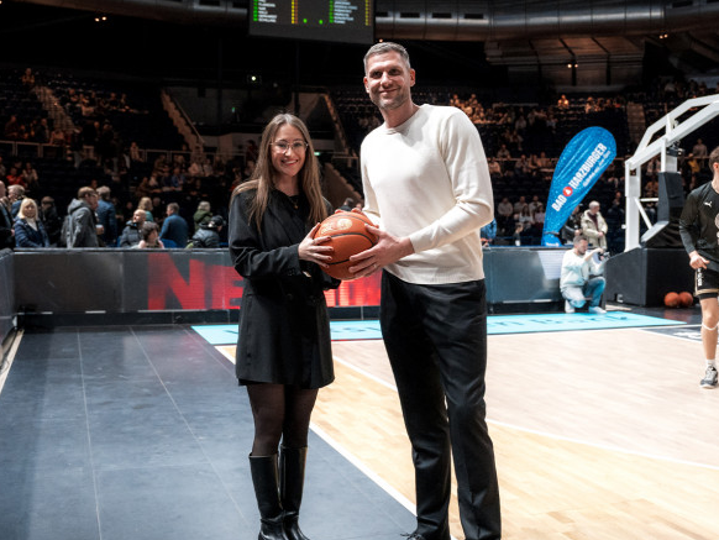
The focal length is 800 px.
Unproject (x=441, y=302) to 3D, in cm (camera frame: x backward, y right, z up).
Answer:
(-296, 30, -12)

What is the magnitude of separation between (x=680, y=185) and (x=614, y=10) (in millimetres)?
12297

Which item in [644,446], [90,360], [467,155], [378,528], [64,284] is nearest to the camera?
[467,155]

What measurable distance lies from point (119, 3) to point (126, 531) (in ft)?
66.0

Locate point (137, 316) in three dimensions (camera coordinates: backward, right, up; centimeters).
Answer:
(-1050, -294, -62)

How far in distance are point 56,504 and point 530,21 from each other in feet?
74.6

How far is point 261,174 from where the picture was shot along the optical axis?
3.21 m

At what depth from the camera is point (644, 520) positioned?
3.77m

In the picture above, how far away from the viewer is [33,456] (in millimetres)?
4788

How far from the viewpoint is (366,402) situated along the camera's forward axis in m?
6.28

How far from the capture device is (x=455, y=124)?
2.92 metres

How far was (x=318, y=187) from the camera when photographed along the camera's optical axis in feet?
10.8

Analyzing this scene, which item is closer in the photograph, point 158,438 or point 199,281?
point 158,438

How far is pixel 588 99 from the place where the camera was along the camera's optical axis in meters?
29.5

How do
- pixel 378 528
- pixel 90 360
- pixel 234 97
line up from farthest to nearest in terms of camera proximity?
pixel 234 97
pixel 90 360
pixel 378 528

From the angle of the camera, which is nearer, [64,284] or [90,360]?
[90,360]

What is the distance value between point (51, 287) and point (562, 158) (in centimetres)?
1036

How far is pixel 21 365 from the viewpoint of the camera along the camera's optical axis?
768cm

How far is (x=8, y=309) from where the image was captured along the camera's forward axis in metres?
8.87

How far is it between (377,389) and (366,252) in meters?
4.12

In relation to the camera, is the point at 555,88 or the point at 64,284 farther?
the point at 555,88

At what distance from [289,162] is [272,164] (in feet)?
0.27

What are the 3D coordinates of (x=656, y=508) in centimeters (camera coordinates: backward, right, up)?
(-395, 146, -117)
